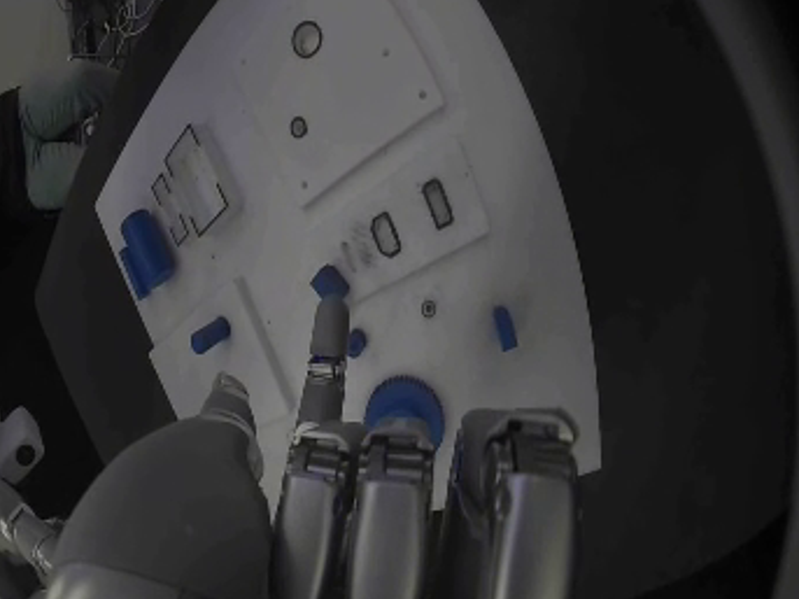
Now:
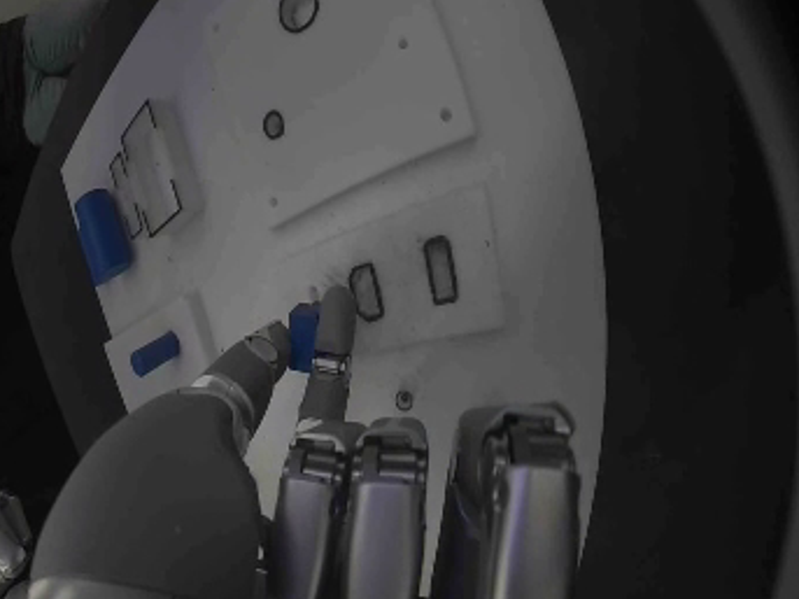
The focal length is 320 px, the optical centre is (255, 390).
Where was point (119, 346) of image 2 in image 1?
[166, 347]
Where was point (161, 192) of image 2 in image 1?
[203, 200]
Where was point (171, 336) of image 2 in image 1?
[220, 321]
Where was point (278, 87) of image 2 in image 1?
[298, 99]
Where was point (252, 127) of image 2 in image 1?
[281, 132]
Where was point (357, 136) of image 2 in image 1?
[363, 123]
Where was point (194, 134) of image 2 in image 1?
[229, 147]
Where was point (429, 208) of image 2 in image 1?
[421, 161]
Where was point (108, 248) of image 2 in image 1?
[154, 258]
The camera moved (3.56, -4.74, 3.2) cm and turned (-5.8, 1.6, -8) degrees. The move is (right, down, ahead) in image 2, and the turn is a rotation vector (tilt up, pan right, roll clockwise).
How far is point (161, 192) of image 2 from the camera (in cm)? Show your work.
In image 1: (203, 200)
Lens distortion: too large to triangulate
Estimated depth ≈ 18.6 cm
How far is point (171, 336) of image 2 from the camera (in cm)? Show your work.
In image 1: (220, 321)
Lens distortion: too large to triangulate
Estimated depth ≈ 22.9 cm
